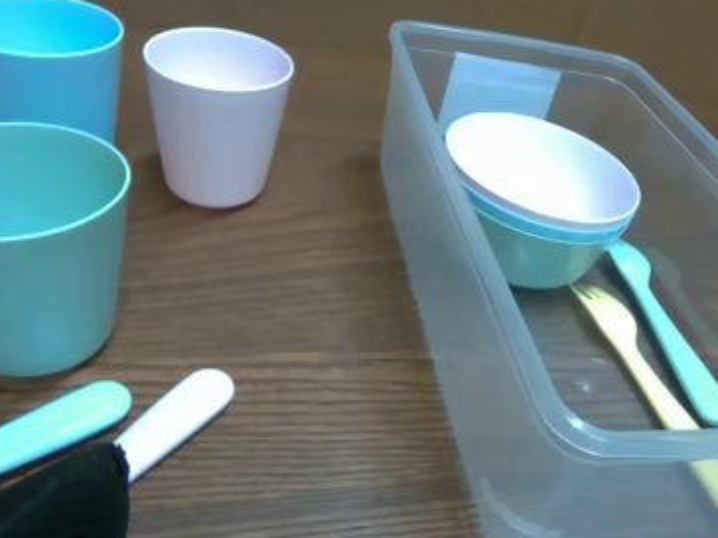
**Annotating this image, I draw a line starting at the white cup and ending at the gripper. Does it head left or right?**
Right

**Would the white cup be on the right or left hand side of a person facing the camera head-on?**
Right

